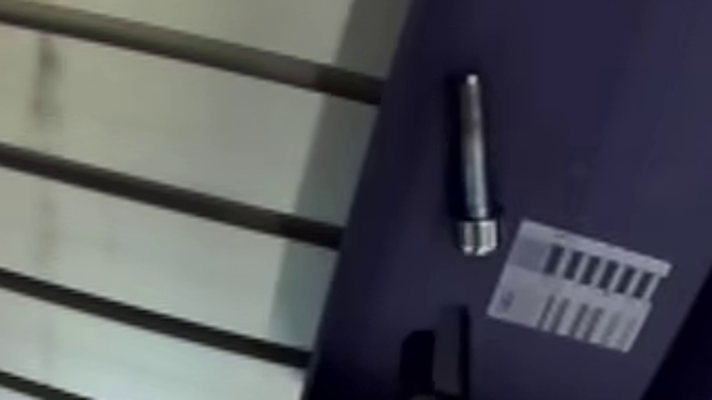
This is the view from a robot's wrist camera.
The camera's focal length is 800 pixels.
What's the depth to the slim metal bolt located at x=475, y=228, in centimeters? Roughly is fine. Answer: 22
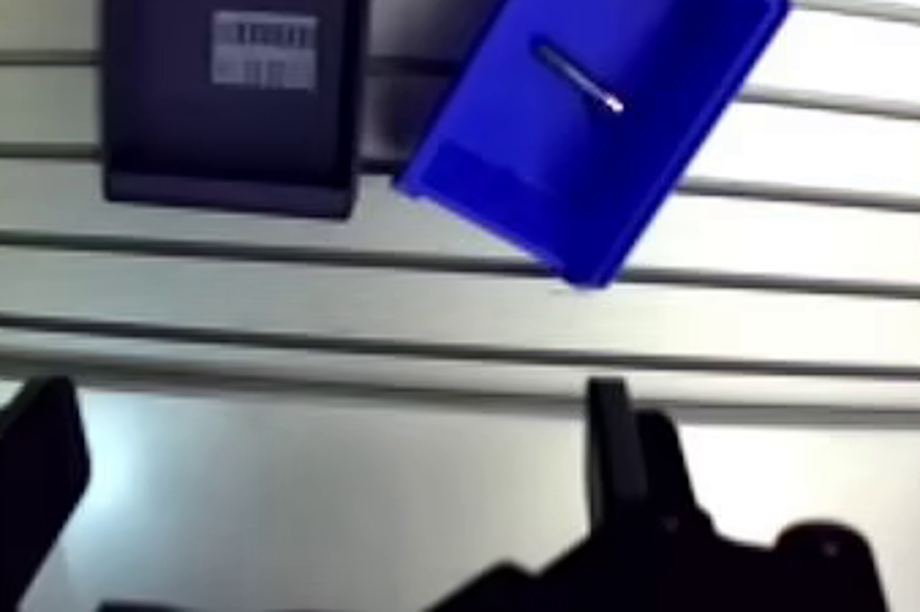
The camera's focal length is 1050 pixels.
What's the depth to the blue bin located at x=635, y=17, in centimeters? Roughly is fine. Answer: 48
